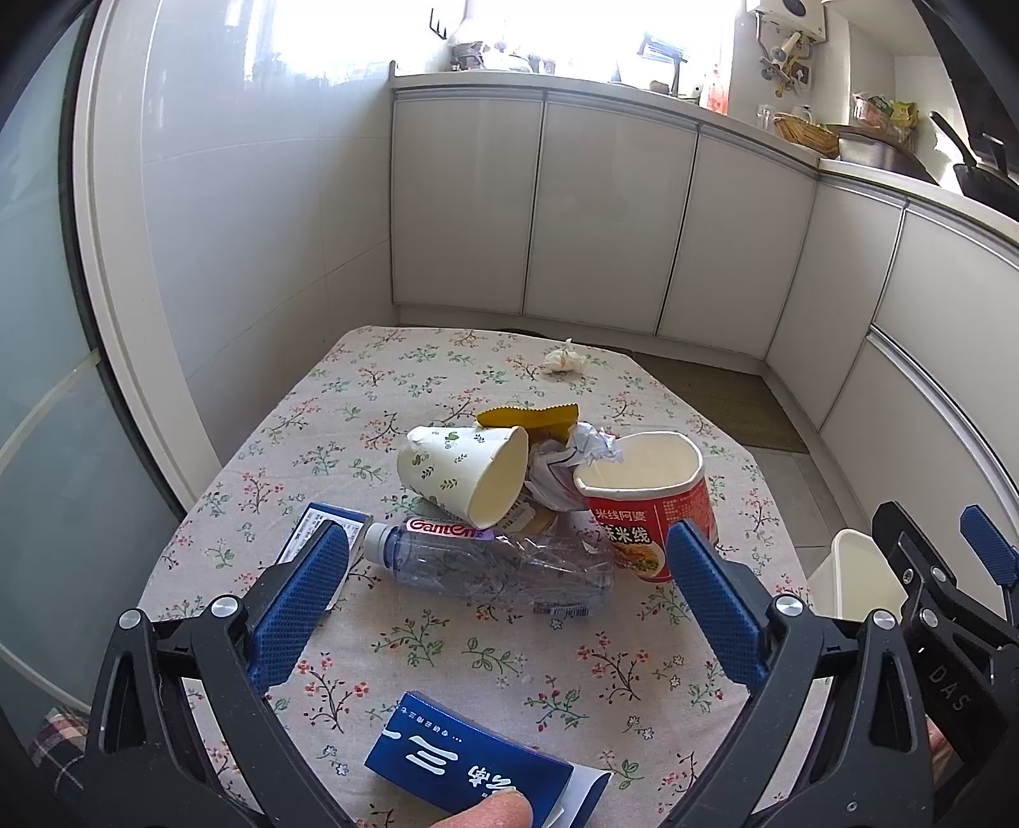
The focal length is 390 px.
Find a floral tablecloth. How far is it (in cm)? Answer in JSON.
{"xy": [446, 643], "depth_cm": 24.3}
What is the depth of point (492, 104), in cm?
75.7
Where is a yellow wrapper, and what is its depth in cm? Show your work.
Pixel: (528, 417)
Endpoints: (482, 427), (576, 422)
Size in the image = sqrt((576 - 482)^2 + (427 - 422)^2) = 94 px
Physical size: about 7.2 cm
Distance = focal length * physical size / size in the image = 390 * 7.2 / 94 = 29.9 cm
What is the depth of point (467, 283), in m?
1.081
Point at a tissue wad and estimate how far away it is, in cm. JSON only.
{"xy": [563, 360], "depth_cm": 51.5}
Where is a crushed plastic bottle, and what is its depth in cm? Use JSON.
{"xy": [490, 563], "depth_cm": 25.1}
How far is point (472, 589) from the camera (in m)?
0.260
